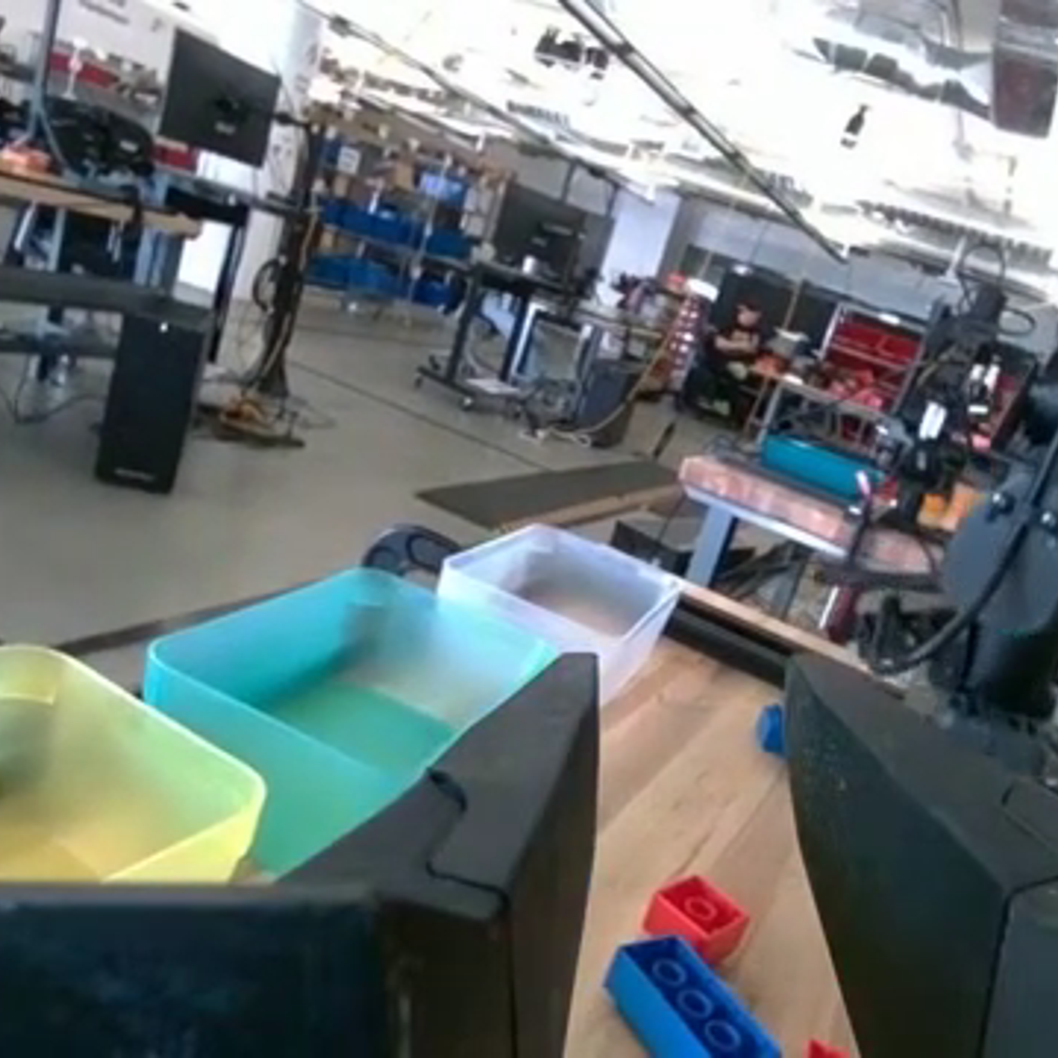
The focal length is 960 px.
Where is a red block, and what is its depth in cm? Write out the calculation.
Position in the image: (695, 912)
Edge pixels: (657, 896), (741, 938)
Size in pixels = sqrt((741 - 657)**2 + (938 - 896)**2) = 94 px
True size ~ 3.9 cm
Distance from the camera = focal length * true size / size in pixels = 960 * 3.9 / 94 = 39.8 cm
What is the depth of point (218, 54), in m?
4.14
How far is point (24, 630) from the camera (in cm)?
217.5
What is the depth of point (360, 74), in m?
5.44
